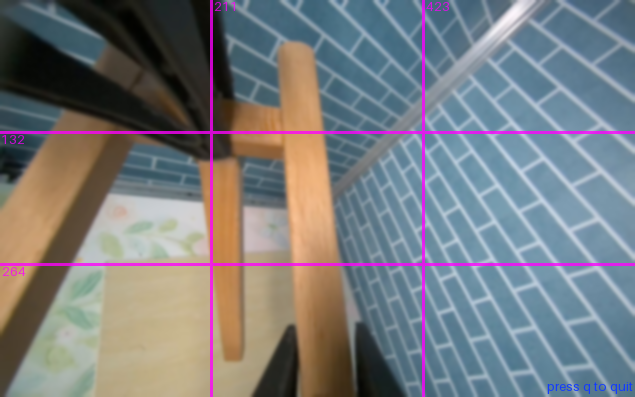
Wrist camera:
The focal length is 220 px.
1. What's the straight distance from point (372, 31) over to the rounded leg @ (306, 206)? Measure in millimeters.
429 millimeters or so.
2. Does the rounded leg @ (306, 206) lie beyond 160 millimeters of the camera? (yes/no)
No.
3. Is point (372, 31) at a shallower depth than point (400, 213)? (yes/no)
Yes.
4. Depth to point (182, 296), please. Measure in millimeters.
I'd estimate 429 millimeters.
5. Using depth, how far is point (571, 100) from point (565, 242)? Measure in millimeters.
The distance is about 253 millimeters.
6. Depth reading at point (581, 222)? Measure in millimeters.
Roughly 400 millimeters from the viewpoint.
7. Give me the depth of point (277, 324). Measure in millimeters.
Roughly 519 millimeters from the viewpoint.
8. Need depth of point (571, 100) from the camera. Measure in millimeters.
425 millimeters from the camera.
